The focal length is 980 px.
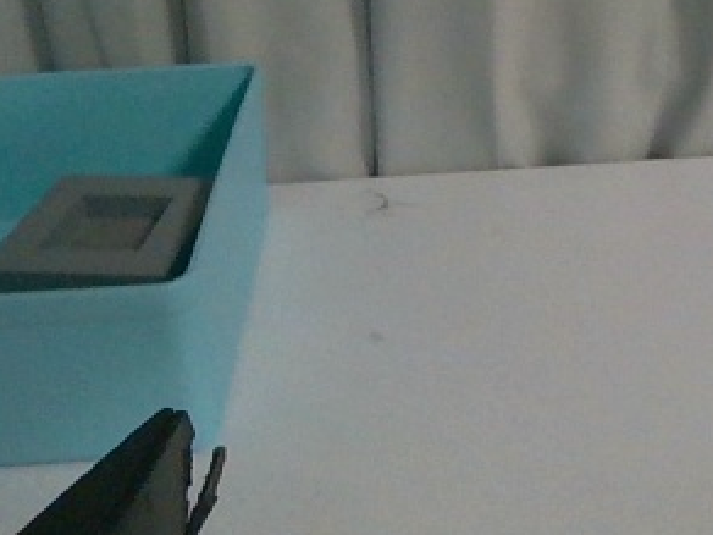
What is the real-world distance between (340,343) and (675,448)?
187mm

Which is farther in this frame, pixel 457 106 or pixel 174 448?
pixel 457 106

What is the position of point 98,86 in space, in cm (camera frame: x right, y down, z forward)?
(-15.7, -11.2, 61.4)

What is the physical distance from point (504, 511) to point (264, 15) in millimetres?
346

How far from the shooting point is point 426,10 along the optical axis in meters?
0.609

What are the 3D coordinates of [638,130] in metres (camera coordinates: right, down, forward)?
(0.201, -0.097, 0.672)

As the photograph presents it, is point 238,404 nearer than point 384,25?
Yes

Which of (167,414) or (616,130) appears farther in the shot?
(616,130)

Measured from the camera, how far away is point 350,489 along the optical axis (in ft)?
1.491

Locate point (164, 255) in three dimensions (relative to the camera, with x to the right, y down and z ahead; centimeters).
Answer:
(-9.0, -0.6, 47.6)

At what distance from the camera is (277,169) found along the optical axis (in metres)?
0.683

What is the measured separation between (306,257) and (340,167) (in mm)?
99

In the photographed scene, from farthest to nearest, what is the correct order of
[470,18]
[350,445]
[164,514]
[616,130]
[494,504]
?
1. [616,130]
2. [470,18]
3. [350,445]
4. [494,504]
5. [164,514]

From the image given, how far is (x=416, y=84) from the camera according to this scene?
0.642 m

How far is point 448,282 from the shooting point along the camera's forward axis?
0.576 metres

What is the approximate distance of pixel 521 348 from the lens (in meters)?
0.523

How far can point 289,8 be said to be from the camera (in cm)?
61.6

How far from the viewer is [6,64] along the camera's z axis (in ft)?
2.077

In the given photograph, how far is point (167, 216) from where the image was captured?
19.71 inches

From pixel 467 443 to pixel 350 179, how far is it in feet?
0.883

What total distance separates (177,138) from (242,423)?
0.216 m

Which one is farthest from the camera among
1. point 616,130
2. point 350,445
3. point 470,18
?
point 616,130

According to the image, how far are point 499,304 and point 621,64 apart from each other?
0.201 metres
